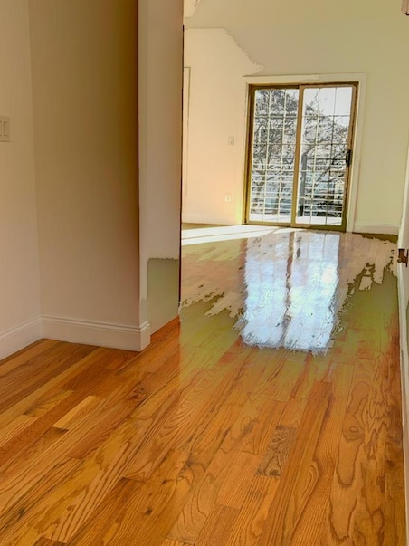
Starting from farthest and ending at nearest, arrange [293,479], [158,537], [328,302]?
[328,302]
[293,479]
[158,537]

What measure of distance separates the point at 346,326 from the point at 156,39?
1872 millimetres

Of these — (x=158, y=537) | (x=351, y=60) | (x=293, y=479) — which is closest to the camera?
(x=158, y=537)

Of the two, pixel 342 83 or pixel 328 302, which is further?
pixel 342 83

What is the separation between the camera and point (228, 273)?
181 inches

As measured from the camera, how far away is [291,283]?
424 cm

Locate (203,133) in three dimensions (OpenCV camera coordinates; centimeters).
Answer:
(-2, -199, 778)

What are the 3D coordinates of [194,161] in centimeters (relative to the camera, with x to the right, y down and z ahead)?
(-14, -162, 789)

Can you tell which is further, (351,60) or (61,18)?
(351,60)

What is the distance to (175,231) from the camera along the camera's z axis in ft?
10.3

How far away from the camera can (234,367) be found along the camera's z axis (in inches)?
99.7

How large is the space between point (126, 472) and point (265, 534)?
475 mm

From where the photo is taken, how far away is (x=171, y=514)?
1475 mm

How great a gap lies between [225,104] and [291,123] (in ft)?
3.16

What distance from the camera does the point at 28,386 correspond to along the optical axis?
88.7 inches

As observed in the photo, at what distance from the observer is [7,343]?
2.56m

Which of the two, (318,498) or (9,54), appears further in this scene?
(9,54)

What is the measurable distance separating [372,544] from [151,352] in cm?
150

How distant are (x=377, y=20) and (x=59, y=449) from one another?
22.3 feet

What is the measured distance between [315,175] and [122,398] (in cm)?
592

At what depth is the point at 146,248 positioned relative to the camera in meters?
2.67

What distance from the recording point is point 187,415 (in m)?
2.05

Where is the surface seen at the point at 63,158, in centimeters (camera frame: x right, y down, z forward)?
(-69, -56, 262)
